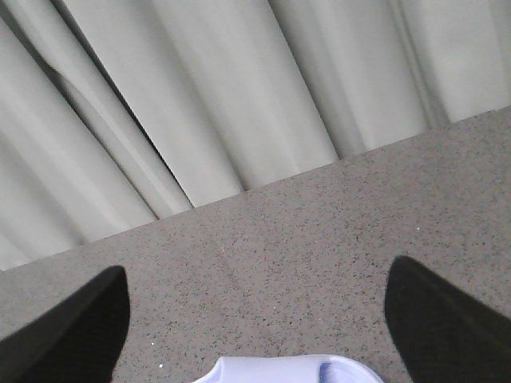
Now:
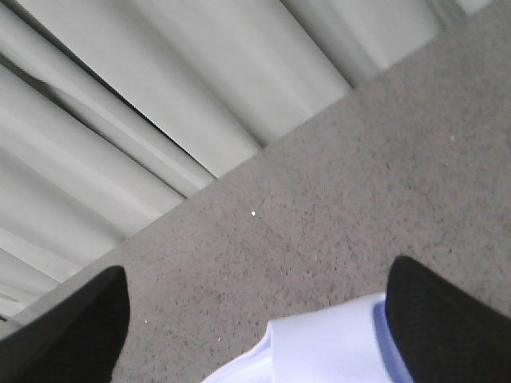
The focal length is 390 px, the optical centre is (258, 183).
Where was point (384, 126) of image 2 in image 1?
[361, 201]
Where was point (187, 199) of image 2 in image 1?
[159, 220]
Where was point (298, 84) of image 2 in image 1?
[292, 142]
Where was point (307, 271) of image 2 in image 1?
[263, 319]
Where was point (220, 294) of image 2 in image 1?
[172, 322]
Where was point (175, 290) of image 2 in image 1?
hidden
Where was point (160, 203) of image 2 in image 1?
[131, 216]
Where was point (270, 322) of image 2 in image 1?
[222, 358]
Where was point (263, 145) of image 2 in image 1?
[246, 188]
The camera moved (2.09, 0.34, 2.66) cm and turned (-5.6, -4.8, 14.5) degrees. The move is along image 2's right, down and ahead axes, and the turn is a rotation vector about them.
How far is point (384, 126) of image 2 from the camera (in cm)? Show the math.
In image 1: (361, 201)
Lens distortion: small
Corrected for the turn = (361, 201) rotated by (5.6, 4.8, -14.5) degrees = (393, 132)
Parallax in x = 393 - 384 = 9 px, too small to triangulate
Depth ≈ 45.6 cm
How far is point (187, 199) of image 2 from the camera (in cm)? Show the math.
In image 1: (159, 220)
Lens distortion: small
Corrected for the turn = (159, 220) rotated by (5.6, 4.8, -14.5) degrees = (201, 201)
Parallax in x = 201 - 187 = 14 px
Pixels from centre = 201 - 258 = -57 px
Depth = (focal length * move right - pixels from centre * move ahead) / parallax = (390 * 2.09 - (-57) * 2.66) / 14 = (815.1 - (-151.62)) / 14 = 966.72 / 14 = 69.1 cm
